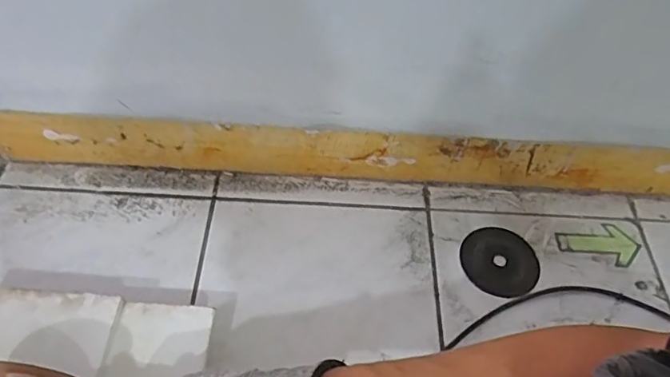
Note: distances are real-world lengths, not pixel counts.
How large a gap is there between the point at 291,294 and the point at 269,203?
143mm

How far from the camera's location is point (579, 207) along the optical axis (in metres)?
0.759

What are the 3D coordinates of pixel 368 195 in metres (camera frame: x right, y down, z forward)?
(0.049, 0.010, 0.746)

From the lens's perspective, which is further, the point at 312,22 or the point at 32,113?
the point at 32,113

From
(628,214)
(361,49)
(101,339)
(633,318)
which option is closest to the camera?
(101,339)

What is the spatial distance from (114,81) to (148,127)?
0.085 meters

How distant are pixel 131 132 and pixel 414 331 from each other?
0.448m

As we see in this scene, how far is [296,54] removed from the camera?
0.594 meters

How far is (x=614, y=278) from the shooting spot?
27.15 inches

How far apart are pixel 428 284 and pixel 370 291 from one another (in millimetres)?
76

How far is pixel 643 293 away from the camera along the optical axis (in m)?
0.678

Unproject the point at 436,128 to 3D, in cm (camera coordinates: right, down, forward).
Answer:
(13.2, -7.8, 67.9)

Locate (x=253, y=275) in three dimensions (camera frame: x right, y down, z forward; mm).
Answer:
(-103, 111, 659)

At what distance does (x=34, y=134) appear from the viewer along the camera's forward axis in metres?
0.704

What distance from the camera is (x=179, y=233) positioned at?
2.275 ft

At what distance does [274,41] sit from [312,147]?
0.172 metres

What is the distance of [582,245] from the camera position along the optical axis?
28.37 inches

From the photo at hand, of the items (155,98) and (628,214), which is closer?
(155,98)

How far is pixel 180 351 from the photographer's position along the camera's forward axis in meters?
0.542

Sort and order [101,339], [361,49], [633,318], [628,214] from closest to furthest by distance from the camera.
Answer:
1. [101,339]
2. [361,49]
3. [633,318]
4. [628,214]

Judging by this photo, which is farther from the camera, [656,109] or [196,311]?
[656,109]

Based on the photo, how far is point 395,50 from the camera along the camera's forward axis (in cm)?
58.6

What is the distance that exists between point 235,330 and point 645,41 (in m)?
0.538
